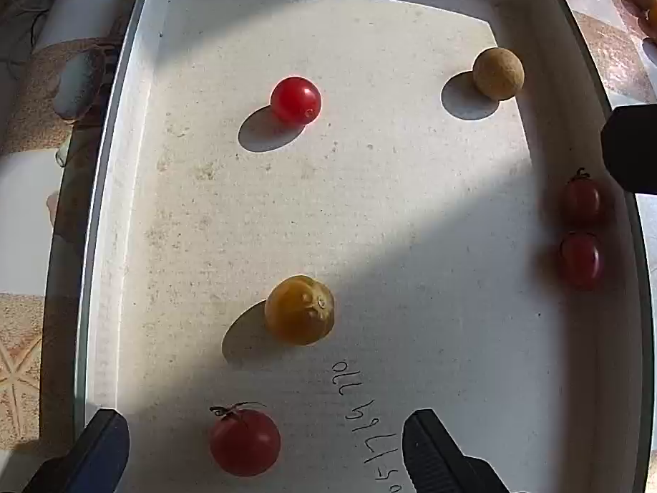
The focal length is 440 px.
If motion from the tan round fruit seen at [497, 71]'s position to the small red tomato seen at [242, 440]'s position continued one more equal step, would it end up to the left or right of the small red tomato seen at [242, 440]?
Answer: Left.
If the tan round fruit seen at [497, 71] tows the small red tomato seen at [242, 440] behind it, which way is the pair heading in the image, left or right?
Answer: Right.
